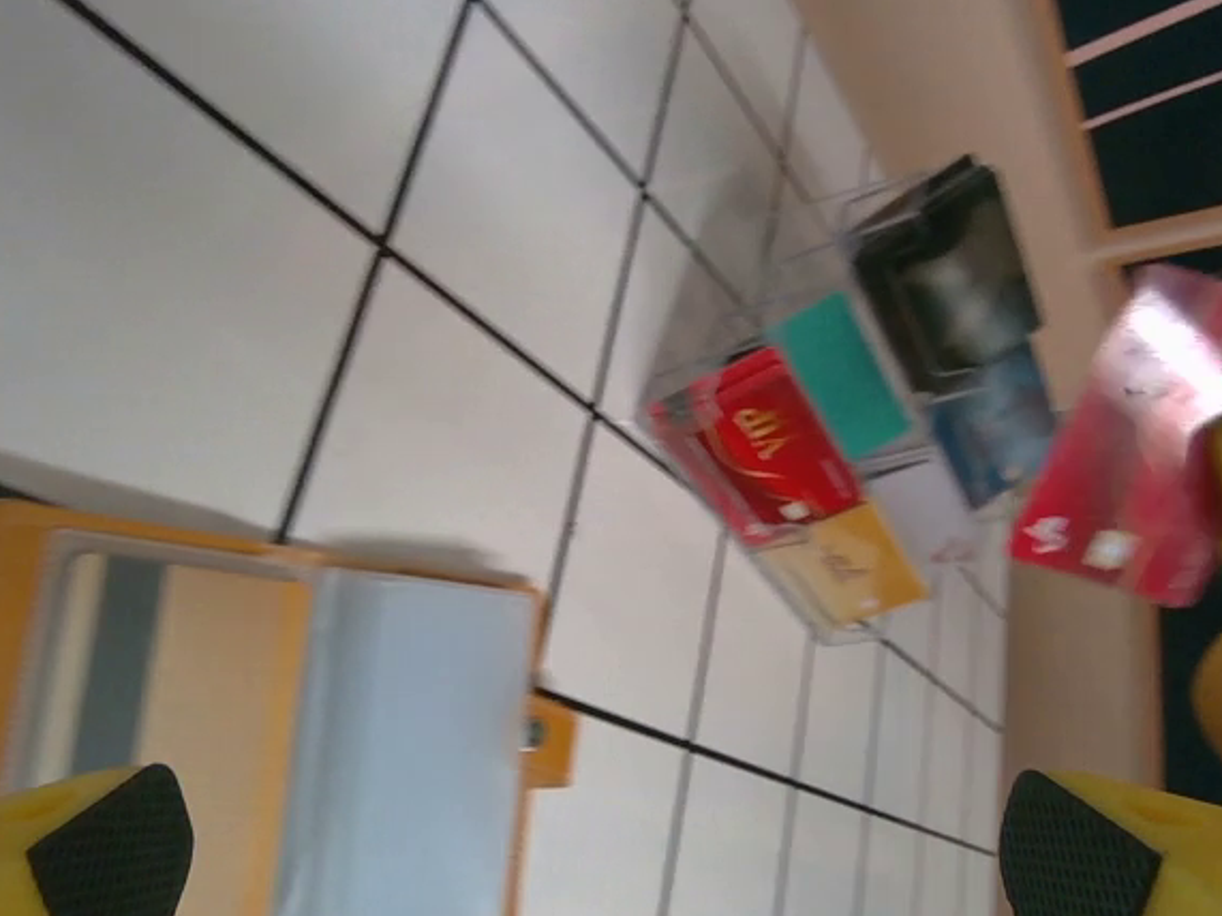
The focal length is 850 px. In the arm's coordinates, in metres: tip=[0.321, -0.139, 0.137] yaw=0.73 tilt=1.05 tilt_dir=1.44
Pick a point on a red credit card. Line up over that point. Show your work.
Red credit card: pixel (1143, 465)
Where the gripper would land: (122, 726)
Error right in the image ≈ 0.189 m
Error up in the image ≈ 0.061 m
Image right, in the arm's axes = (cos(yaw), sin(yaw)) = (cos(0.73), sin(0.73)) = (0.745, 0.667)
Image up, in the arm's axes = (-sin(yaw), cos(yaw)) = (-0.667, 0.745)
Move = error right × image right + error up × image up = 0.189 × (0.745, 0.667) + 0.061 × (-0.667, 0.745) = (0.100, 0.172) m
Target = tip + move = (0.321, -0.139) + (0.100, 0.172) = (0.421, 0.033) m
Distance to move = √(0.100² + 0.172²) = 0.199 m
Lined up before the move (within 0.02 m)? 0.199 ≥ 0.02, so no
